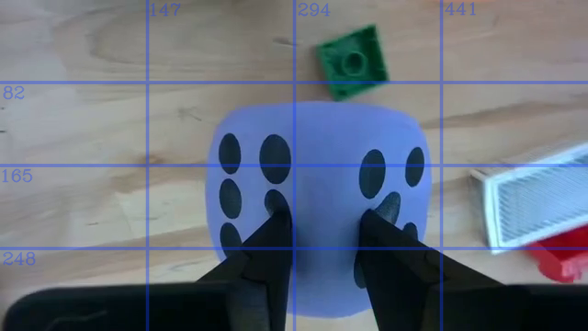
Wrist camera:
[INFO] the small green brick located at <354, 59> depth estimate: 0.162m
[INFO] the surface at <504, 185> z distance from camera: 0.200m
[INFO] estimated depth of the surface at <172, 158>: 0.192m
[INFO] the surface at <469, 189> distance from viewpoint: 0.216m
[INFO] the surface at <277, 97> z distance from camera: 0.183m
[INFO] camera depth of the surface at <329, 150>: 0.092m
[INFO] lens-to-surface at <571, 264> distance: 0.219m
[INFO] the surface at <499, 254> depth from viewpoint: 0.238m
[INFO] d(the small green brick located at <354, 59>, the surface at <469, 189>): 0.132m
